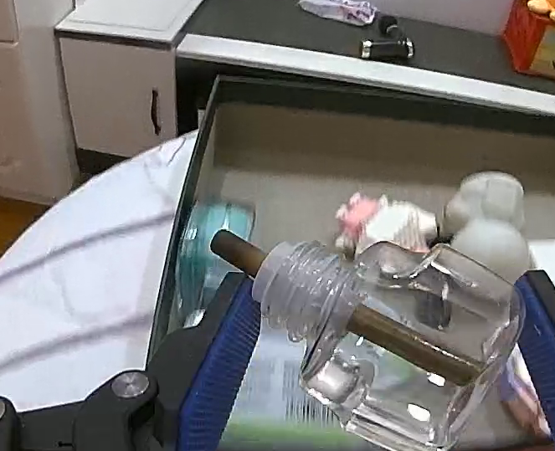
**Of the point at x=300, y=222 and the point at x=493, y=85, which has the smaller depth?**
point at x=300, y=222

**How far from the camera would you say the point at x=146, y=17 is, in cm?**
109.2

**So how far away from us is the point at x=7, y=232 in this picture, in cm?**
119.2

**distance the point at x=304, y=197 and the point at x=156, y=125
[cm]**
95.3

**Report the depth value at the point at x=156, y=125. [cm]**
120.9

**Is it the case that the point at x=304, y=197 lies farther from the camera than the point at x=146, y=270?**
yep

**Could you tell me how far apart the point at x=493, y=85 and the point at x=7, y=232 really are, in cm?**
123.8

